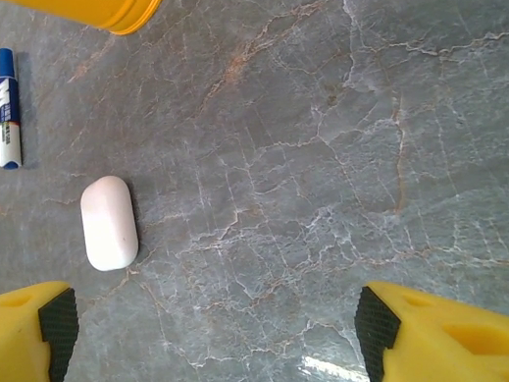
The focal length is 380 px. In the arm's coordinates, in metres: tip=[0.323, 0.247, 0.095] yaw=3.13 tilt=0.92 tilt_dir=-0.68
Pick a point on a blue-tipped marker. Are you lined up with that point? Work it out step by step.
Blue-tipped marker: pixel (9, 121)
Spot straight below the gripper: (360, 254)
Gap right in the image ≈ -0.352 m
Gap up in the image ≈ 0.089 m
Image right, in the arm's axes = (cos(yaw), sin(yaw)) = (cos(3.13), sin(3.13)) = (-1.000, 0.012)
Image up, in the arm's axes = (-sin(yaw), cos(yaw)) = (-0.012, -1.000)
Move = gap right * image right + gap up * image up = -0.352 * (-1.000, 0.012) + 0.089 * (-0.012, -1.000) = (0.351, -0.093) m
New position = tip + move = (0.323, 0.247) + (0.351, -0.093) = (0.674, 0.154) m
Distance to move = sqrt(0.351^2 + (-0.093)^2) = 0.363 m
Lined up (within 0.02 m)? 0.363 >= 0.02, so no
